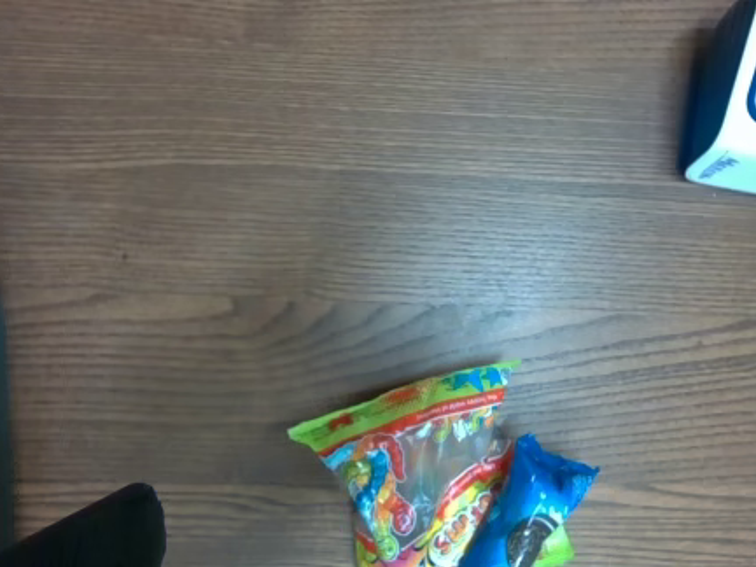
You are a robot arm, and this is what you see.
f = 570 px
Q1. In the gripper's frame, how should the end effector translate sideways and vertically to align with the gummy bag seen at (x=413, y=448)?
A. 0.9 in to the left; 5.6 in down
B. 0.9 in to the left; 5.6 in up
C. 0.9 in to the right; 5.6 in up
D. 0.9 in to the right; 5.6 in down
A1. A.

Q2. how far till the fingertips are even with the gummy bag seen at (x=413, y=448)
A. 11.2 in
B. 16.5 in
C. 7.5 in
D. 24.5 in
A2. C.

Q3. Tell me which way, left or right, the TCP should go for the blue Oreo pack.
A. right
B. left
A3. A.

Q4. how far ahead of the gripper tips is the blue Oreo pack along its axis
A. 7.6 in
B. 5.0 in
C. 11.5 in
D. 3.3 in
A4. A.

